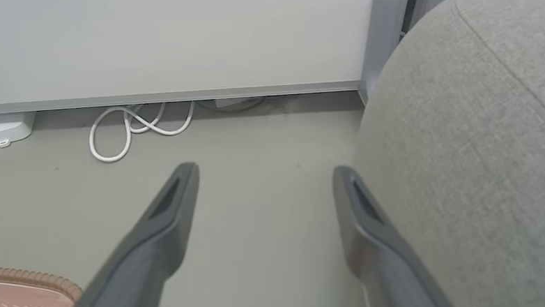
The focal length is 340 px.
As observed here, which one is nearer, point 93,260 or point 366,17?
point 93,260

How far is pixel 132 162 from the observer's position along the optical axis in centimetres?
59.7

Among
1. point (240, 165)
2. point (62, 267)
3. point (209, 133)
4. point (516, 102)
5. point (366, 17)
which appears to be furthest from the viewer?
point (209, 133)

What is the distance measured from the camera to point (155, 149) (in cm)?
61.8

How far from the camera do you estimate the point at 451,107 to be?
0.587ft

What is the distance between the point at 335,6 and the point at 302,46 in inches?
3.11

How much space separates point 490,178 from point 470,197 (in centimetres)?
1.2

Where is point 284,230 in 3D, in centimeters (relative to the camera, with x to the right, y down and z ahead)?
(1.6, 11.2, 48.9)

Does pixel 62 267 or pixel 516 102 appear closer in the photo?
pixel 516 102

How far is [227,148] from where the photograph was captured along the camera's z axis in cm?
61.4

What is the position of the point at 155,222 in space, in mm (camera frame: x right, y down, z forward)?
(-28, 17, 81)

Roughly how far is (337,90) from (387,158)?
1.323 ft

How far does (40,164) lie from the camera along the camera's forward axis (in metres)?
0.601

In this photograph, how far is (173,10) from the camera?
50.4 cm

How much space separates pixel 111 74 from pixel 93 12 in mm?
106

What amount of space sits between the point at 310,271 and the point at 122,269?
40.4cm

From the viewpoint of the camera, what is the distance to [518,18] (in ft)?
0.594

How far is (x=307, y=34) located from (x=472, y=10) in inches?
13.88

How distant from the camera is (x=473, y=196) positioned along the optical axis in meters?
0.149

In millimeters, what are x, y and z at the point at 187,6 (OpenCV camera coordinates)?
(-127, -218, 502)

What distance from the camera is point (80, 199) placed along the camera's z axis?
1.778 ft

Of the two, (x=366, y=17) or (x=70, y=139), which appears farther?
(x=70, y=139)

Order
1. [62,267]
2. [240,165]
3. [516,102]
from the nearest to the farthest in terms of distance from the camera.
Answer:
[516,102], [62,267], [240,165]
